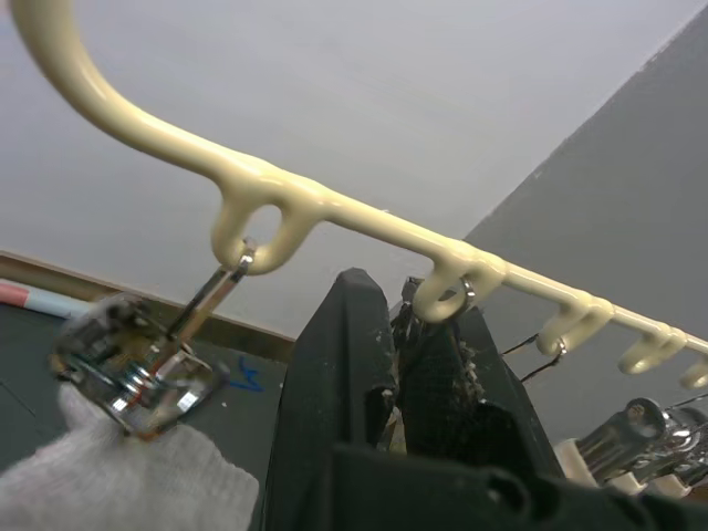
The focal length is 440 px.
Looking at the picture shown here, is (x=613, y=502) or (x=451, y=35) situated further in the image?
(x=451, y=35)

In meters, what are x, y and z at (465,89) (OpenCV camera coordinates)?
(0.206, -0.319, 0.782)

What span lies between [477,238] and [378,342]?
1.033 m

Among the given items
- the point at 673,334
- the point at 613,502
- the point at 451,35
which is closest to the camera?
the point at 613,502

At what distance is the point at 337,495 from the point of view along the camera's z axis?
46mm

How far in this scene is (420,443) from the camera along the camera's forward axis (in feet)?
0.227

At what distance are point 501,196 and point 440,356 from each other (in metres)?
0.978

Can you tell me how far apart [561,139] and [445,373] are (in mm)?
983

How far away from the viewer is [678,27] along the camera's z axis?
81.7cm

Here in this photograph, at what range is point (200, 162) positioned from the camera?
0.071 metres

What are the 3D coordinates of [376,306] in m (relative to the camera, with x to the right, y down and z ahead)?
(0.004, 0.007, 0.078)

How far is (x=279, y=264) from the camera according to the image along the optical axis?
3.33 inches

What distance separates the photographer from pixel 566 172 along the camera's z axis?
0.882m

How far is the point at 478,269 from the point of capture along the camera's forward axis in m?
0.082

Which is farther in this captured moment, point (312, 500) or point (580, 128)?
point (580, 128)

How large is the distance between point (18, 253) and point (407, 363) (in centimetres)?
94.3

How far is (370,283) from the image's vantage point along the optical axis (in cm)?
8.3
